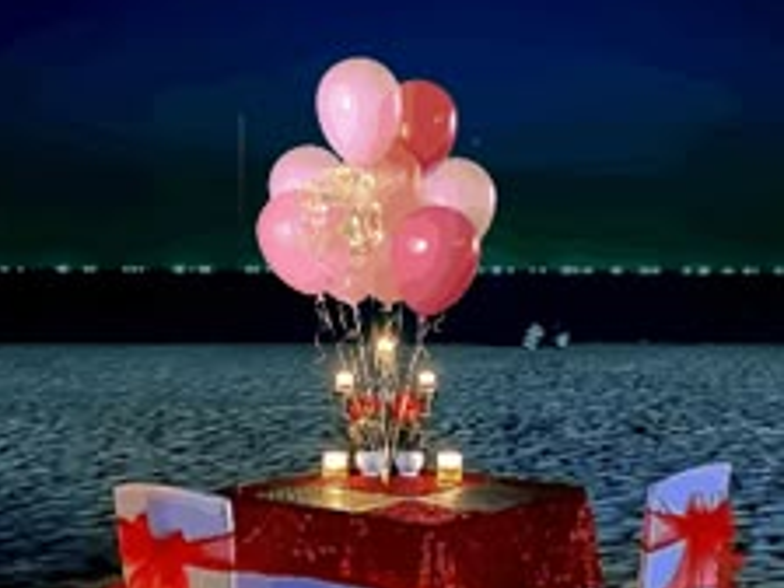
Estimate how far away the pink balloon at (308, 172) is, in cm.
498.0
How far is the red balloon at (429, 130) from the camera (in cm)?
488.7
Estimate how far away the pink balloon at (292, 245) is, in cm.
482.8
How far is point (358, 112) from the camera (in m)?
4.785
